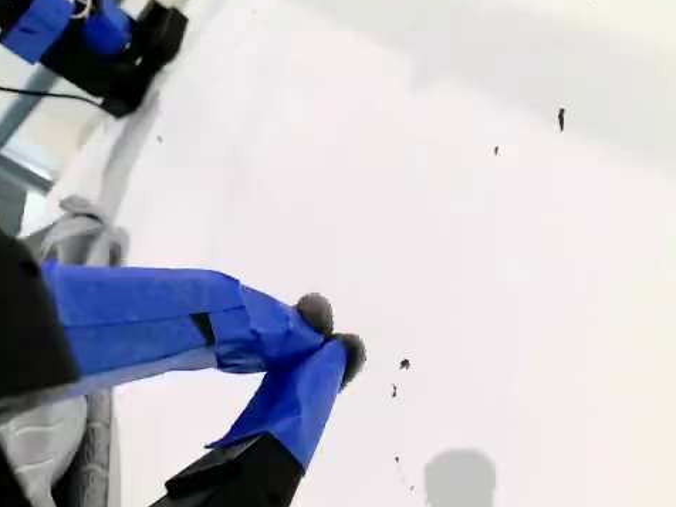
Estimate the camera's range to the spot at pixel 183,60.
0.616 meters.
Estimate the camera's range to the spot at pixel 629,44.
0.194 meters.
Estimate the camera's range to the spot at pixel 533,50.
0.229 meters.
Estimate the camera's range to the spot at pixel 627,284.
0.152 meters.
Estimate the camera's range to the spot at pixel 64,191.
0.699 meters.
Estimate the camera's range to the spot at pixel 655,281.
0.147 meters.
